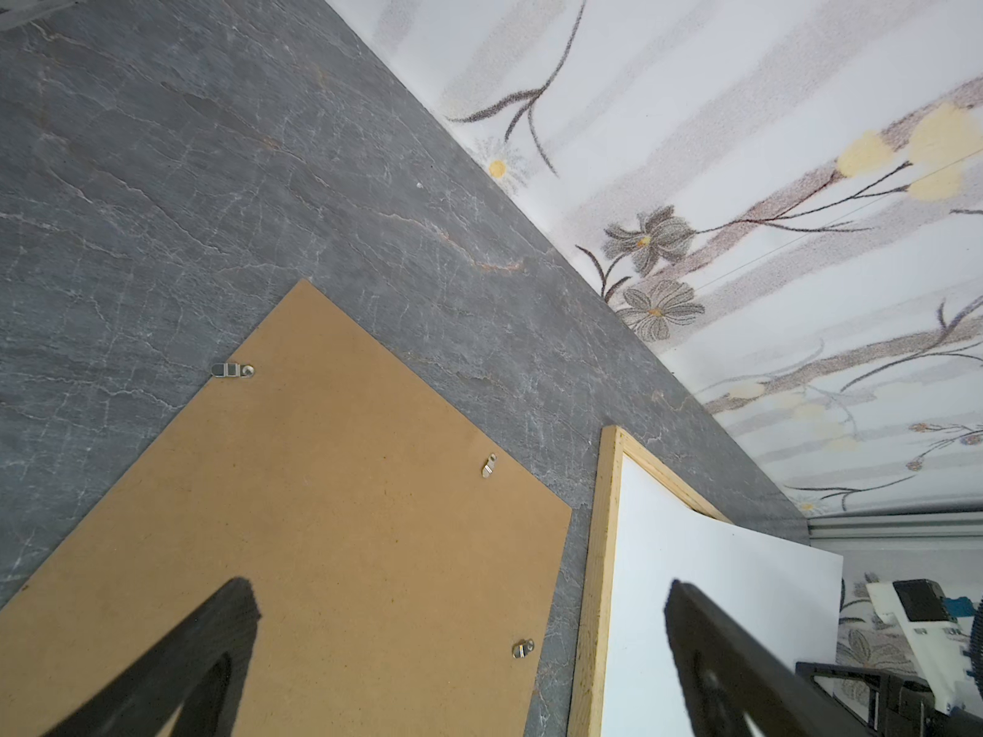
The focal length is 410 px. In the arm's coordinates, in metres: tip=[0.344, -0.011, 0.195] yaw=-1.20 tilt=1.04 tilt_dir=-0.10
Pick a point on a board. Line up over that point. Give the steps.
Board: pixel (312, 484)
Spot straight below the gripper: (258, 576)
Gap right in the image ~ 0.023 m
Gap up in the image ~ 0.048 m
Image right, in the arm's axes = (cos(yaw), sin(yaw)) = (cos(-1.20), sin(-1.20)) = (0.362, -0.932)
Image up, in the arm's axes = (-sin(yaw), cos(yaw)) = (0.932, 0.362)
Move = gap right * image right + gap up * image up = 0.023 * (0.362, -0.932) + 0.048 * (0.932, 0.362) = (0.053, -0.004) m
Goal = tip + move = (0.344, -0.011) + (0.053, -0.004) = (0.397, -0.015) m
Distance to move = sqrt(0.053**2 + (-0.004)**2) = 0.053 m
Already lined up (within 0.02 m)? 0.053 >= 0.02, so no
